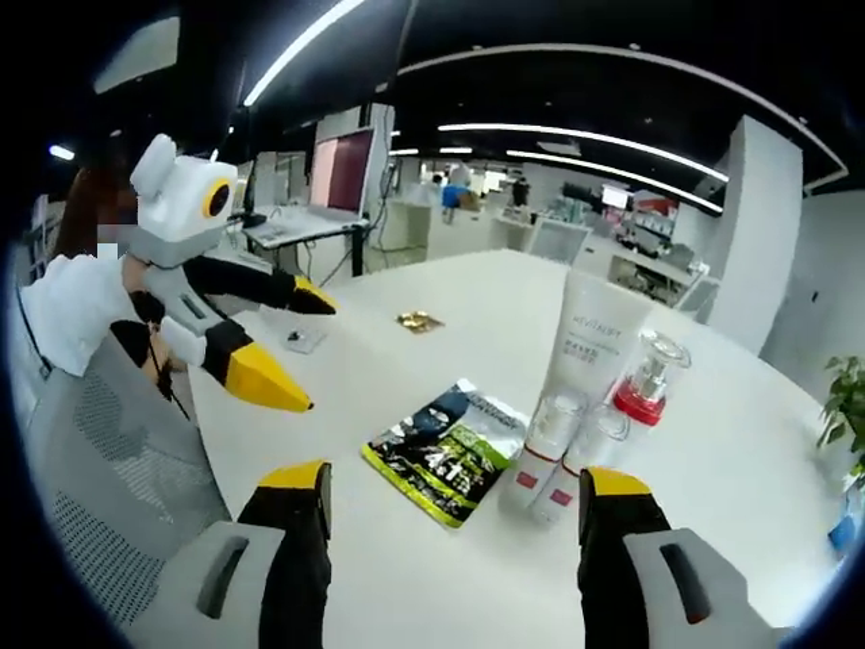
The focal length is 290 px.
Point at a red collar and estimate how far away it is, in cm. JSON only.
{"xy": [639, 406], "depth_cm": 14.9}
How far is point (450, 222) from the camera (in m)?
2.779
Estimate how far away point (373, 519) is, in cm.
18.8
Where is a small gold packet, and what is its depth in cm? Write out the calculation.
Position in the image: (419, 322)
Opposite edges: (398, 322), (442, 322)
Apparent span = 442 - 398 = 44 px
Actual span ≈ 7.7 cm
Distance from the camera = focal length · actual span / apparent span = 290 · 7.7 / 44 = 50.8 cm
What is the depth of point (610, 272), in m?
2.096
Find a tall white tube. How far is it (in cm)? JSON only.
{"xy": [592, 338], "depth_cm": 16.6}
